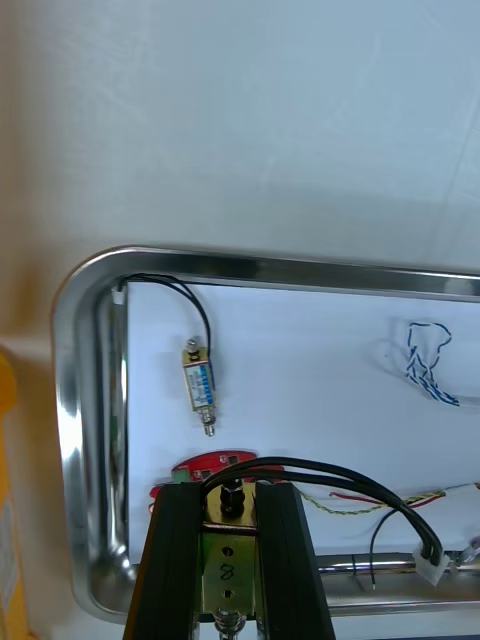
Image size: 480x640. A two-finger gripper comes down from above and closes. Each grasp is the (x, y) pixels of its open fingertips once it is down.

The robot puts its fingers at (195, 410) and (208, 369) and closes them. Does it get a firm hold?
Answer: No

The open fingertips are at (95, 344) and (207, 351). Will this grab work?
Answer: No

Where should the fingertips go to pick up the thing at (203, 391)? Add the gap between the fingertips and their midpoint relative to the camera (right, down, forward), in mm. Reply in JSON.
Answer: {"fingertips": [[168, 389], [232, 384]], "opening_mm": 35, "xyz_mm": [-17, 43, 219]}

